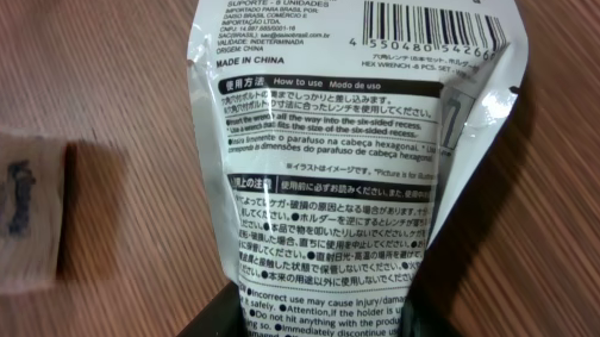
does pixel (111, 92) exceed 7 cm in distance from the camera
Yep.
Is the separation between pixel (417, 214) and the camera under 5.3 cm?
Nope.
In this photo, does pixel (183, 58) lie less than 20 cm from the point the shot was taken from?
Yep.
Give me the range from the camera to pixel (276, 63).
7.9 cm.
